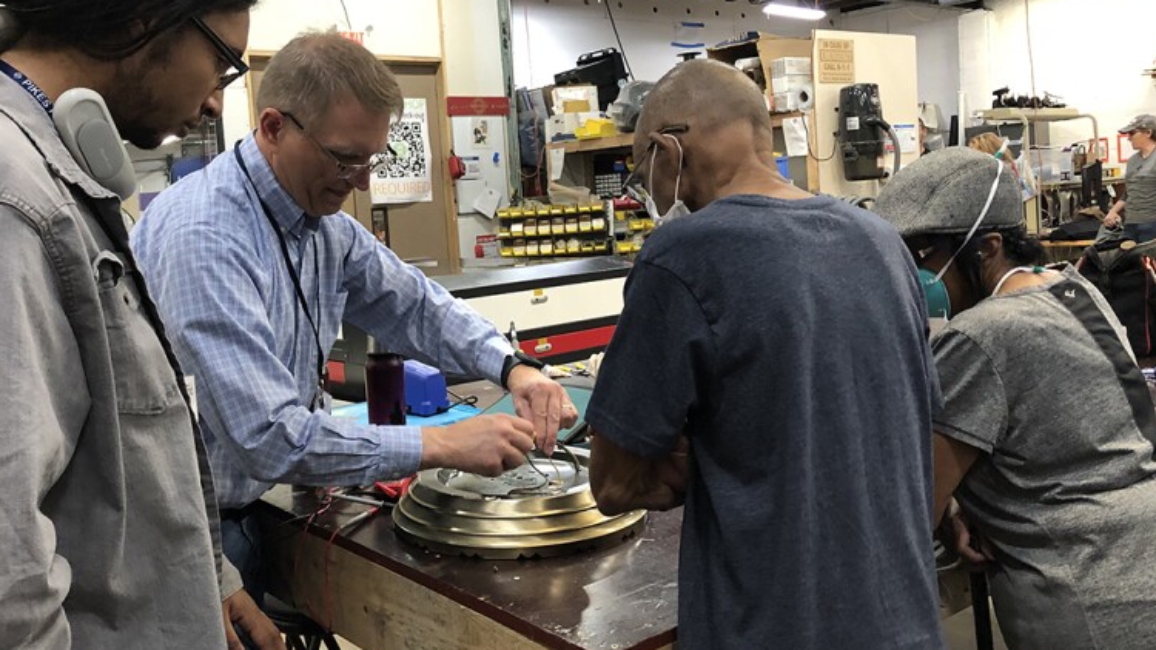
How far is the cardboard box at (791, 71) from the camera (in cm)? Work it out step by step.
Endpoints: (770, 69), (812, 69)
Real size ≈ 21.5 cm
Size in pixels = 812 - 770 = 42 px
Focal length ≈ 990 px
Depth = focal length * real size / size in pixels = 990 * 21.5 / 42 = 506.8 cm
